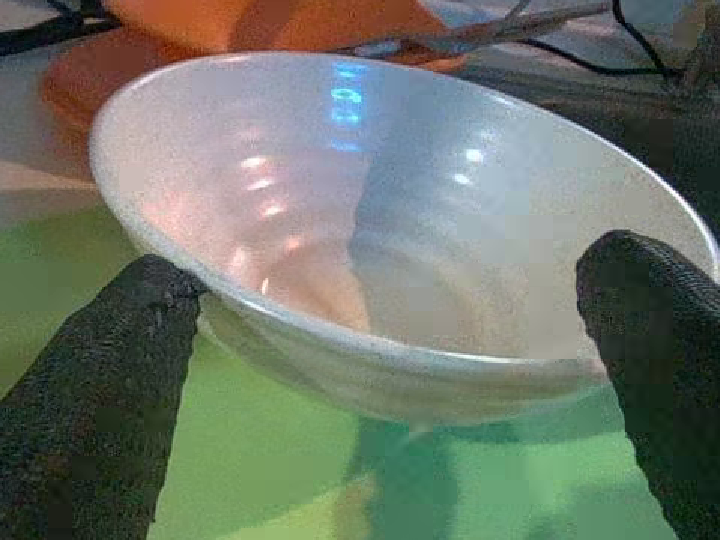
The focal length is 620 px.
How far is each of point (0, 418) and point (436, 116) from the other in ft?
0.601

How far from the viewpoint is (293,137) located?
0.679 ft

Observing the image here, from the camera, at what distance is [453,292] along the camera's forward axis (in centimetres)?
20.0

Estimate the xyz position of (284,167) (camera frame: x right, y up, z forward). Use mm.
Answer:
(-26, 35, 205)

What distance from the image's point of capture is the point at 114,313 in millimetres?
79

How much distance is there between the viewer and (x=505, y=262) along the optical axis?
199 millimetres

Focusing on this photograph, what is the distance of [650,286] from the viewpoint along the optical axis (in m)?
0.086

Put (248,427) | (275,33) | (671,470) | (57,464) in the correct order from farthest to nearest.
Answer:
(275,33), (248,427), (671,470), (57,464)

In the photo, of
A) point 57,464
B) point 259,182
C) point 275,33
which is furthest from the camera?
point 275,33

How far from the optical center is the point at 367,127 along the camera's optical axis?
0.711 feet

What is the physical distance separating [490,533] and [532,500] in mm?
17

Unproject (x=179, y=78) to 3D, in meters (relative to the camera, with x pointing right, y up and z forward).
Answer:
(-0.054, 0.057, 0.177)

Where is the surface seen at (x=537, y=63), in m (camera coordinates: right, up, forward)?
(0.154, 0.180, 0.525)

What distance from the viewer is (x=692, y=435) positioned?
7.6cm

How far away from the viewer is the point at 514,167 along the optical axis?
20.7cm

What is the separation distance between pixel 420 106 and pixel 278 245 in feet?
0.241

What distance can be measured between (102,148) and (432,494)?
4.67 inches

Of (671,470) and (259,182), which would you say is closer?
(671,470)

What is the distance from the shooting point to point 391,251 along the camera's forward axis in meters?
0.210

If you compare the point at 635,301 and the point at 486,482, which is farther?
the point at 486,482

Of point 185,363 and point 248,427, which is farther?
point 248,427

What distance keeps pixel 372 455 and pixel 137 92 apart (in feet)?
0.385

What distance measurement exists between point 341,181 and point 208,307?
0.115 m
